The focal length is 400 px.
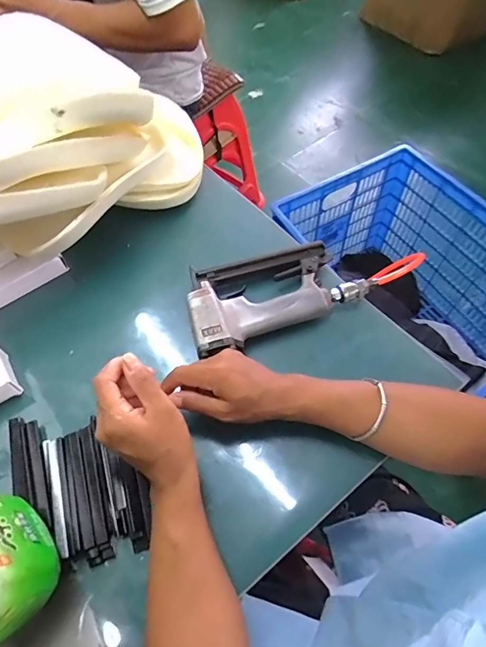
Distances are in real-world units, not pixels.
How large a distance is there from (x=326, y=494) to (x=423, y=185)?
1070 mm

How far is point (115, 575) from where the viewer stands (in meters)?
0.361

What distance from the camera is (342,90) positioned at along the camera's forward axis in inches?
92.14

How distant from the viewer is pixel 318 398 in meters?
0.388

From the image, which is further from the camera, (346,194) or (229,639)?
(346,194)

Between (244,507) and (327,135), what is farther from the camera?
(327,135)

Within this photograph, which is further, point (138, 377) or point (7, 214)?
point (7, 214)

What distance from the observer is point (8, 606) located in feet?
0.878

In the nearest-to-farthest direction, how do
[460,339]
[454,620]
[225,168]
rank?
[454,620]
[460,339]
[225,168]

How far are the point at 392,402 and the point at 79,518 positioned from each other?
0.317 metres

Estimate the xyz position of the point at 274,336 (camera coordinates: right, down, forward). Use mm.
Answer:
(36, 16, 468)

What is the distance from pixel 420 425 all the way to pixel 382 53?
8.418 ft

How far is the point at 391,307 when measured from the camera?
1382mm

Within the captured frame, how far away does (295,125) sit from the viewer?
2028mm

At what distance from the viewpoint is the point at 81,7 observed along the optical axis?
2.325ft

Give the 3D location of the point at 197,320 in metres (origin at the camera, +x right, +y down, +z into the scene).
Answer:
(-0.052, -0.004, 0.456)

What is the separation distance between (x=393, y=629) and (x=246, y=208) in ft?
1.740

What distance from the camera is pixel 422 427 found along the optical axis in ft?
1.204

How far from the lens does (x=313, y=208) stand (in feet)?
3.773

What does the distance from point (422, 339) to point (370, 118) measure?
1490 millimetres

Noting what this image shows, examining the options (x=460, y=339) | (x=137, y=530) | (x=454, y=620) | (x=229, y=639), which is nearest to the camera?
(x=454, y=620)

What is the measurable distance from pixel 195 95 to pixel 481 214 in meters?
0.815

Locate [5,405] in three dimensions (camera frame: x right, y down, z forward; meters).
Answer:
(-0.274, 0.095, 0.460)
